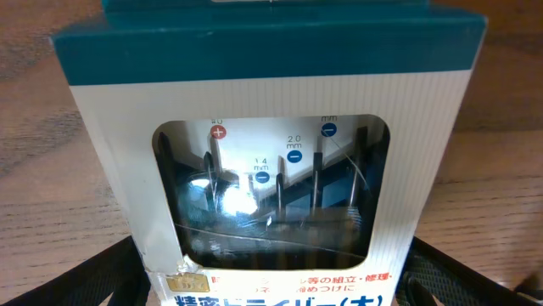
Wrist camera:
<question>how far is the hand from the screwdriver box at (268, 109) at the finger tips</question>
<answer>0.060 m</answer>
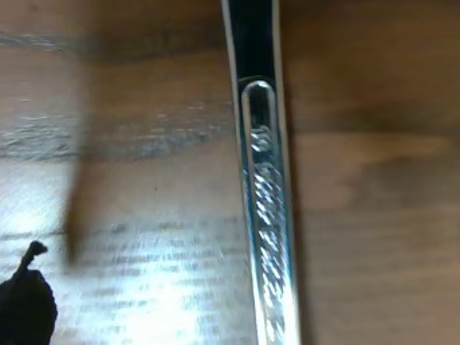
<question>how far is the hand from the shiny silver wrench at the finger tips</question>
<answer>0.050 m</answer>
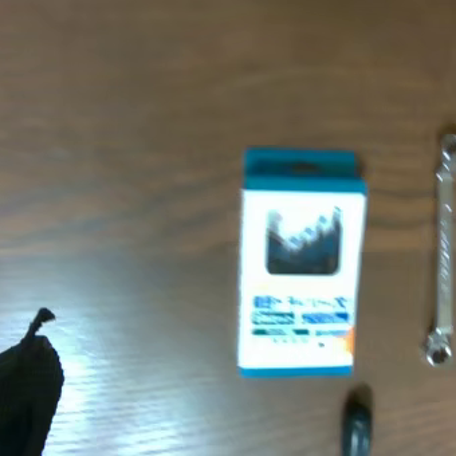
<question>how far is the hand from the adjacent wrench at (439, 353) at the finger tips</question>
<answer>0.266 m</answer>
